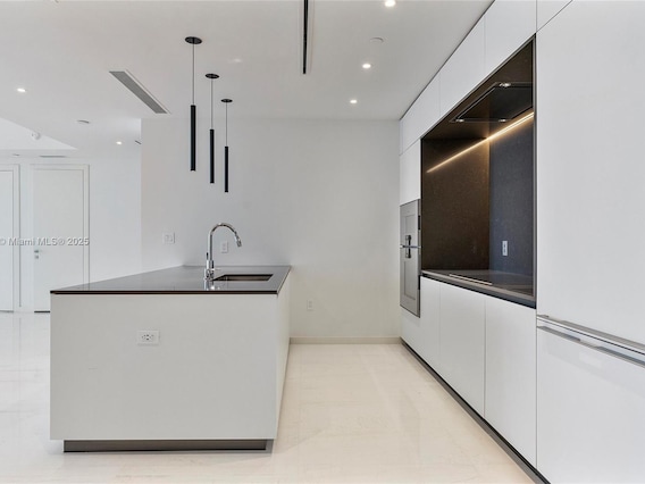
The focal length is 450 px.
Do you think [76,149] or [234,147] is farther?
[76,149]

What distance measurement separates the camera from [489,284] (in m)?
2.74

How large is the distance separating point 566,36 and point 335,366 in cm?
306

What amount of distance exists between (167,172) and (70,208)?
2.95 meters

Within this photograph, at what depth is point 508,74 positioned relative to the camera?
2455 millimetres

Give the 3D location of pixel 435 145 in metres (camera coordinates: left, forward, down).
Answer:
(-1.00, 4.04, -0.85)

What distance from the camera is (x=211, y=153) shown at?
135 inches

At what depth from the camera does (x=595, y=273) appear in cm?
163

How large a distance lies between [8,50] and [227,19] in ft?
5.33

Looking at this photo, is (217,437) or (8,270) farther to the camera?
(8,270)

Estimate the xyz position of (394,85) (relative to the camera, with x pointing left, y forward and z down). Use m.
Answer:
(-0.61, 3.84, -1.33)

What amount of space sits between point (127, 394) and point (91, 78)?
262 centimetres

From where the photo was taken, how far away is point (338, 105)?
172 inches

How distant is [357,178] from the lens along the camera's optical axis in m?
4.96

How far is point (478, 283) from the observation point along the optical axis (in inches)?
113

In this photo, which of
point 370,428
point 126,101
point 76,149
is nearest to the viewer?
point 370,428

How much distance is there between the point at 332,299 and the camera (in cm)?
495

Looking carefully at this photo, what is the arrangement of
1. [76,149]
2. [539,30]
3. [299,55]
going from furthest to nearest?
[76,149], [299,55], [539,30]

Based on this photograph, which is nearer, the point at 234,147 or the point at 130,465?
the point at 130,465

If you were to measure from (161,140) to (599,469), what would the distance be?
464cm

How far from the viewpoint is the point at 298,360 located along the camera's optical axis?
13.8ft

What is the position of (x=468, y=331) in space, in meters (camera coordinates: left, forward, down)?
(-0.92, 2.88, 0.56)

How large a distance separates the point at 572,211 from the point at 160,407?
2107 millimetres
